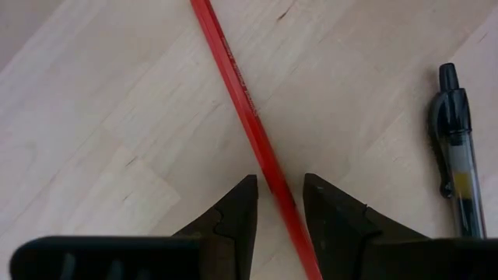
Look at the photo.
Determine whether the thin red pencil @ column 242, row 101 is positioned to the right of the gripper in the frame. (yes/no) No
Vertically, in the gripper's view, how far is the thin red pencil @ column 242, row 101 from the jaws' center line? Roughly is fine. Up: 4 centimeters
